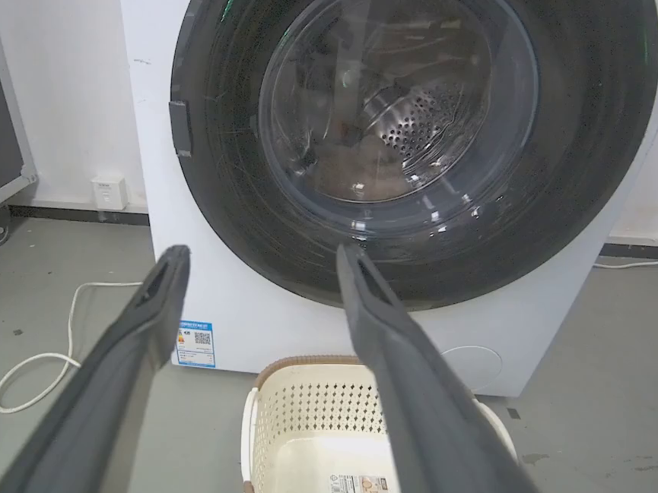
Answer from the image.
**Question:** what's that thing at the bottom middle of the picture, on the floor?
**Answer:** it's a cream-colored plastic basket with holes in its side and a brown rim.

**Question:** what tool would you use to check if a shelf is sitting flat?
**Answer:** a spirit level

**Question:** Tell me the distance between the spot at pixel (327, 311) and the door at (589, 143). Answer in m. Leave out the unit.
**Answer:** 0.380

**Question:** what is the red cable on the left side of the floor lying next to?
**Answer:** the cable there is actually white, not red, and it's lying on the grey floor next to the washing machine.

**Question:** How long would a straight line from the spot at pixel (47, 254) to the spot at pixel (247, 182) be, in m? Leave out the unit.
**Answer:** 0.865

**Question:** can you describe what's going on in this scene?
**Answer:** a white front-loading machine with a big dark round door stands on a grey floor, with a light plastic basket in front of it. two dark gripper fingers reach in from the bottom of the view, and a white cable lies on the floor to the left.

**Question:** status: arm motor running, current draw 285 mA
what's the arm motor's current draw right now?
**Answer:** the arm motor is drawing 285 mA.

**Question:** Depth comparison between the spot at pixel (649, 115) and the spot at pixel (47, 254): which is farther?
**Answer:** spot at pixel (47, 254)

